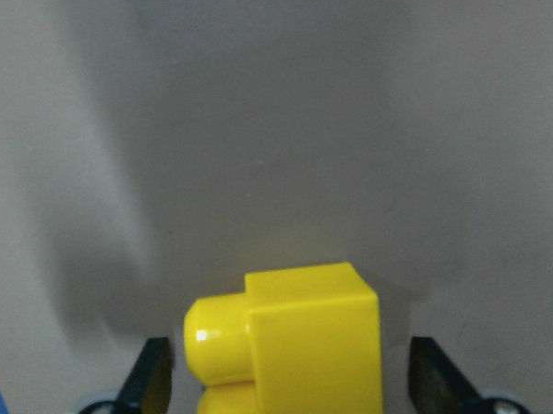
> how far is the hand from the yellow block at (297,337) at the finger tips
My estimate: 0.040 m.
